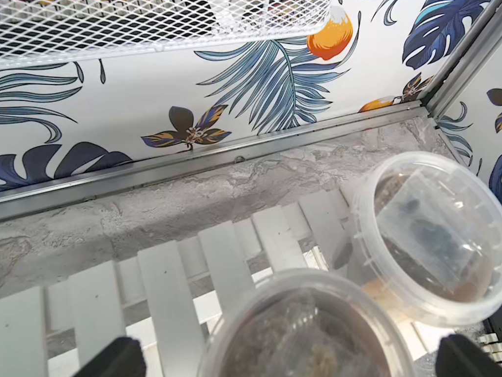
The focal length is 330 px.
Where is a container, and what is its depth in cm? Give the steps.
Pixel: (433, 241)
Endpoints: (414, 319), (454, 160)
Size in pixels = sqrt((454 - 414)**2 + (319 - 160)**2) = 164 px
True size ~ 7.0 cm
Distance = focal length * true size / size in pixels = 330 * 7.0 / 164 = 14.1 cm
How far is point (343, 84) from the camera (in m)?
0.572
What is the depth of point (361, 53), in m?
0.526
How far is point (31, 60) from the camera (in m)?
0.188
